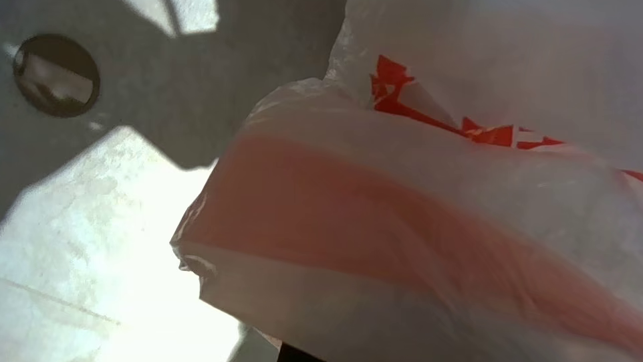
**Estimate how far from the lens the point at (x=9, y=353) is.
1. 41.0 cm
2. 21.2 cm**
1. 41.0 cm

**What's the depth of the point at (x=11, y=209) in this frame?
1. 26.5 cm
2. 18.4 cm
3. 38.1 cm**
3. 38.1 cm

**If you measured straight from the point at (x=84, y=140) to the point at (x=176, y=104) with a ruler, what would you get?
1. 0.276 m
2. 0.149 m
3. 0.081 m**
3. 0.081 m

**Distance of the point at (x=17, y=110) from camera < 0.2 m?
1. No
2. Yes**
1. No

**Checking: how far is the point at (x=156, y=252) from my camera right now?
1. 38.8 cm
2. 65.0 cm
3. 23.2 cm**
1. 38.8 cm

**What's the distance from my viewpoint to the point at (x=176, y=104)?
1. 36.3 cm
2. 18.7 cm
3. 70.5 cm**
1. 36.3 cm

